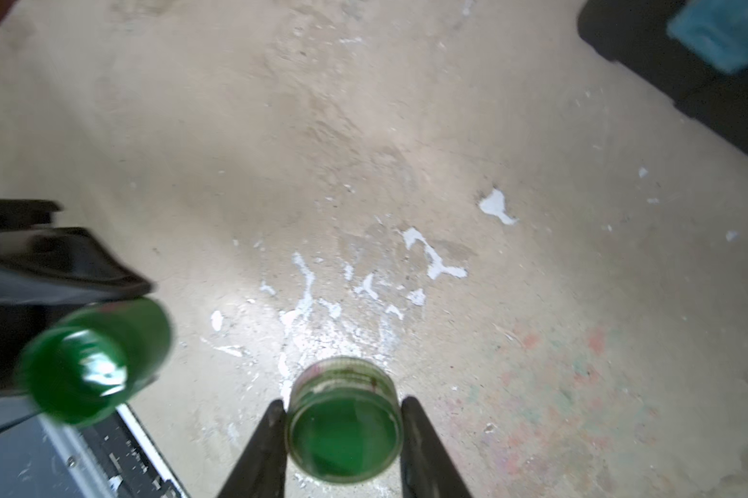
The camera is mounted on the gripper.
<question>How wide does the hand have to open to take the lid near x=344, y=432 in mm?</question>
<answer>30 millimeters</answer>
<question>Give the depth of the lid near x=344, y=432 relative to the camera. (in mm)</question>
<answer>84 millimeters</answer>
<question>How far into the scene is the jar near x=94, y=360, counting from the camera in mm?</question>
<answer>99 millimeters</answer>
